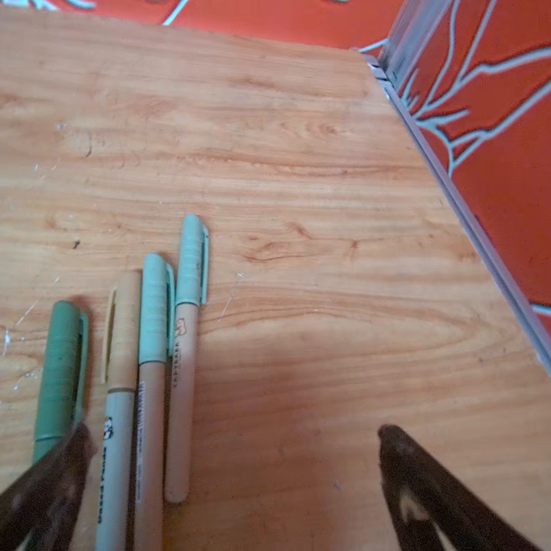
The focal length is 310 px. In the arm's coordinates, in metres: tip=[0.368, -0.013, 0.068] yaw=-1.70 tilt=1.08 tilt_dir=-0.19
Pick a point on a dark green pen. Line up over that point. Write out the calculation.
Dark green pen: at (59, 404)
Spot straight below the gripper: (216, 460)
Error right in the image ≈ -0.069 m
Error up in the image ≈ 0.018 m
Image right, in the arm's axes = (cos(yaw), sin(yaw)) = (cos(-1.70), sin(-1.70)) = (-0.129, -0.992)
Image up, in the arm's axes = (-sin(yaw), cos(yaw)) = (0.992, -0.129)
Move = error right × image right + error up × image up = -0.069 × (-0.129, -0.992) + 0.018 × (0.992, -0.129) = (0.027, 0.066) m
Goal = tip + move = (0.368, -0.013) + (0.027, 0.066) = (0.395, 0.053) m
Distance to move = √(0.027² + 0.066²) = 0.071 m
Lined up to begin with (within 0.02 m)? 0.071 ≥ 0.02, so no
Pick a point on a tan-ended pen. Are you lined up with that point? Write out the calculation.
Tan-ended pen: at (194, 236)
Spot straight below the gripper: (216, 460)
Error right in the image ≈ -0.018 m
Error up in the image ≈ 0.108 m
Image right, in the arm's axes = (cos(yaw), sin(yaw)) = (cos(-1.70), sin(-1.70)) = (-0.129, -0.992)
Image up, in the arm's axes = (-sin(yaw), cos(yaw)) = (0.992, -0.129)
Move = error right × image right + error up × image up = -0.018 × (-0.129, -0.992) + 0.108 × (0.992, -0.129) = (0.109, 0.004) m
Goal = tip + move = (0.368, -0.013) + (0.109, 0.004) = (0.477, -0.009) m
Distance to move = √(0.109² + 0.004²) = 0.109 m
Lined up (within 0.02 m)? 0.109 ≥ 0.02, so no
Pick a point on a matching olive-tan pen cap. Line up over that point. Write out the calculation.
Matching olive-tan pen cap: at (123, 305)
Spot straight below the gripper: (216, 460)
Error right in the image ≈ -0.051 m
Error up in the image ≈ 0.064 m
Image right, in the arm's axes = (cos(yaw), sin(yaw)) = (cos(-1.70), sin(-1.70)) = (-0.129, -0.992)
Image up, in the arm's axes = (-sin(yaw), cos(yaw)) = (0.992, -0.129)
Move = error right × image right + error up × image up = -0.051 × (-0.129, -0.992) + 0.064 × (0.992, -0.129) = (0.070, 0.042) m
Goal = tip + move = (0.368, -0.013) + (0.070, 0.042) = (0.438, 0.029) m
Distance to move = √(0.070² + 0.042²) = 0.082 m
Lined up to begin with (within 0.02 m)? 0.082 ≥ 0.02, so no
